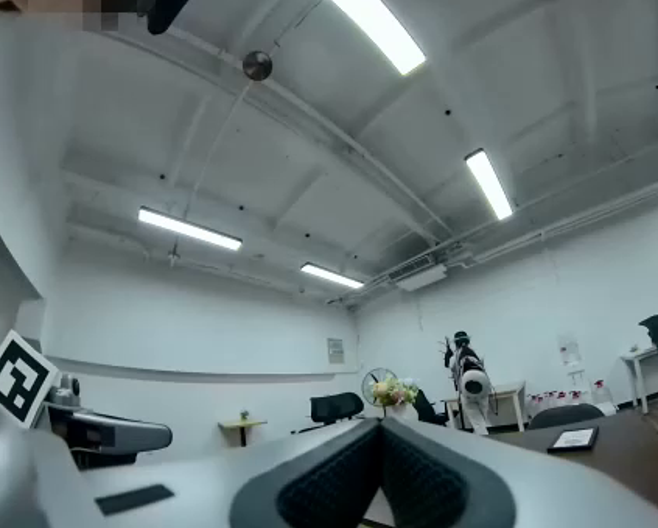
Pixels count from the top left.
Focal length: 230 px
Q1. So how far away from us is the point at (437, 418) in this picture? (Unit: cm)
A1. 300.8 cm.

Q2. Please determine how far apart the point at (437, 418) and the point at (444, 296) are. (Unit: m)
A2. 2.188 m.

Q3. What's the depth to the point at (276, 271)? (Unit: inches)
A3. 170.9 in.

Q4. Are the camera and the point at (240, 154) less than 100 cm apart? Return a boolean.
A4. False

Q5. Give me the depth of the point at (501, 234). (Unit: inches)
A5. 129.8 in.

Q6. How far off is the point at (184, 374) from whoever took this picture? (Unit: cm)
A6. 311.7 cm.

